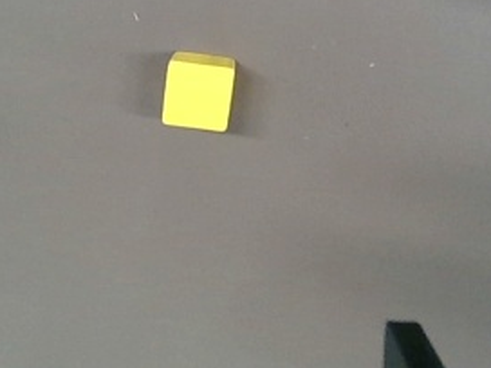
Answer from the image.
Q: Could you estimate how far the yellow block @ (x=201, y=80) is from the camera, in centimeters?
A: 52.5 centimeters.
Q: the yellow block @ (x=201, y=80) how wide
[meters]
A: 0.050 meters.
